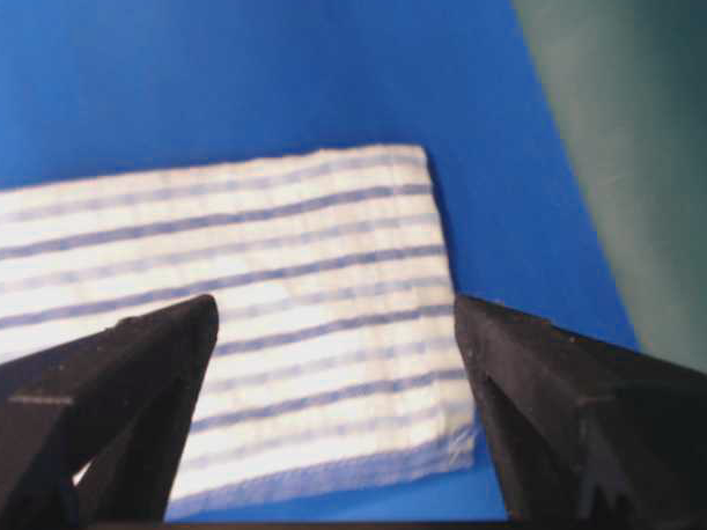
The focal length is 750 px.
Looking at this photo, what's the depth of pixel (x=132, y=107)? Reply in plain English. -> The depth is 12.8 inches.
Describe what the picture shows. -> A striped cloth lies flat on a blue surface, with two dark gripper fingers in the foreground and a grey-green area at the right.
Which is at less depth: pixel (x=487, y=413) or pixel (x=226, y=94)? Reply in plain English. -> The nearer one is pixel (x=487, y=413).
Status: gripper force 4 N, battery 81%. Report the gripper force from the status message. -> 4 N
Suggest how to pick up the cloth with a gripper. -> Pinch a corner or edge and lift gently.
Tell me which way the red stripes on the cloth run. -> The stripes on the cloth are blue-grey, not red, and they run roughly left to right.
